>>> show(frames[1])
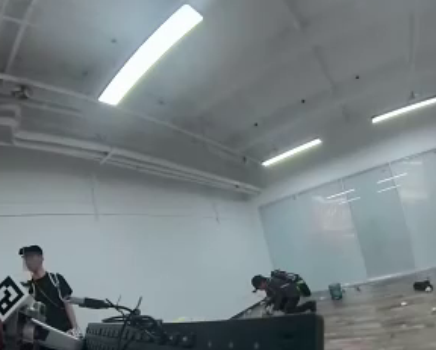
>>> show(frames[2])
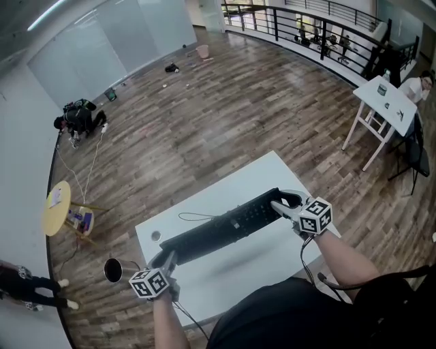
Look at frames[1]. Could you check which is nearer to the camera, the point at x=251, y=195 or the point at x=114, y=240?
The nearer one is the point at x=114, y=240.

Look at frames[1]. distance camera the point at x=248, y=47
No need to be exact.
The point at x=248, y=47 sits about 2.9 m away.

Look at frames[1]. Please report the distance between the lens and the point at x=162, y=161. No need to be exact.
I'd say 3.3 m.

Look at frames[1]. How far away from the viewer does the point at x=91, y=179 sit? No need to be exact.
That's 3.0 m.

